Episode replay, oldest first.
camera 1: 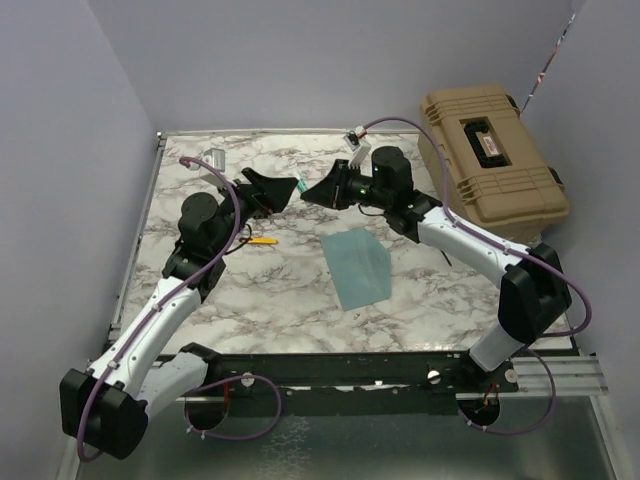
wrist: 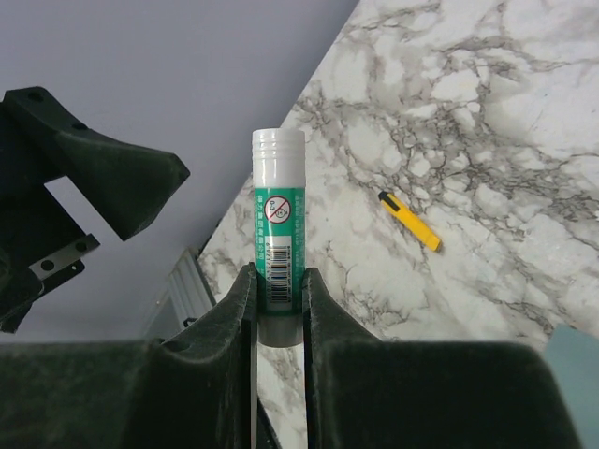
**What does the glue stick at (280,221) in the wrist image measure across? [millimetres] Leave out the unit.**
18

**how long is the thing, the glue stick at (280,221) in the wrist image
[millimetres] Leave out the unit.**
78

